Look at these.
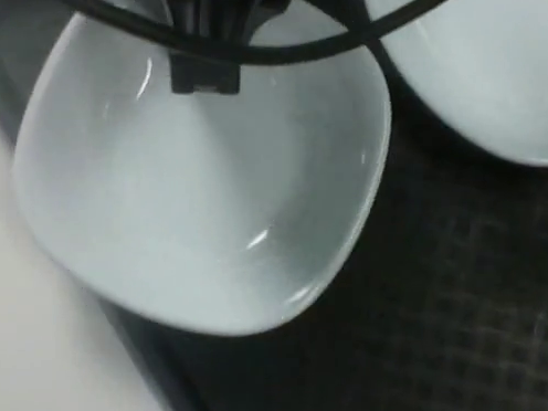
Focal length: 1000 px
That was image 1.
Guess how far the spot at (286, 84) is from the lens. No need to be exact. About 385 millimetres.
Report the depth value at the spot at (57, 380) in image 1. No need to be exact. Estimated at 378 millimetres.
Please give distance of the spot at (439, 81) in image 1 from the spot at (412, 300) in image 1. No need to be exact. My estimate is 83 millimetres.
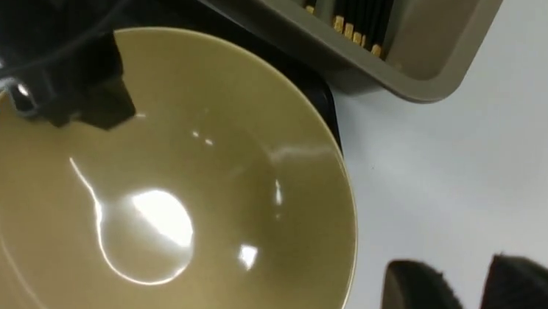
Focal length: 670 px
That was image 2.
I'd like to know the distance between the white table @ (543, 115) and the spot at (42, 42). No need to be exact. Somewhere around 422 millimetres.
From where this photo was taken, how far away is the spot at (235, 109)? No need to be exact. The spot at (235, 109) sits about 425 millimetres away.
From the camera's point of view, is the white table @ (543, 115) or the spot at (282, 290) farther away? I'd go with the white table @ (543, 115).
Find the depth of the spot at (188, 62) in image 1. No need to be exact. 303 millimetres or so.
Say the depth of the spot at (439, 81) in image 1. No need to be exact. It's roughly 379 millimetres from the lens.
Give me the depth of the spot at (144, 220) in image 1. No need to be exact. I'd say 375 millimetres.
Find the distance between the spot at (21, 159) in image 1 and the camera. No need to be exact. It's 354 millimetres away.
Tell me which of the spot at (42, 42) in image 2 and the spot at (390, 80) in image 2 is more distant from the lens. The spot at (390, 80) in image 2 is deeper.
